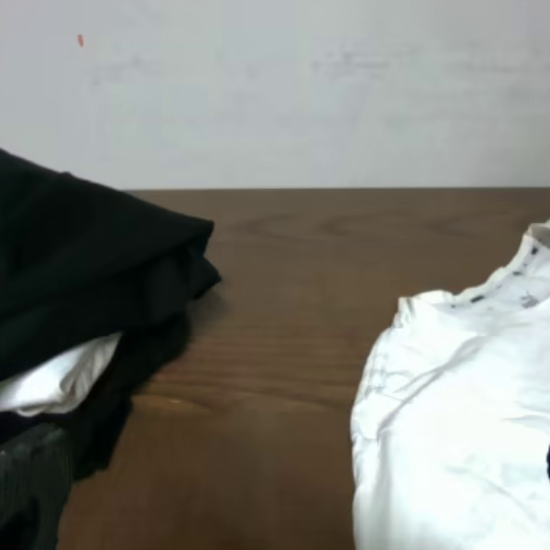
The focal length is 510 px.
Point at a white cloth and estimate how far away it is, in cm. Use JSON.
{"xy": [49, 390], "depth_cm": 24.2}
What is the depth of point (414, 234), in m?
0.52
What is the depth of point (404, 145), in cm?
59.0
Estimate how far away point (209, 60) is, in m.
0.54
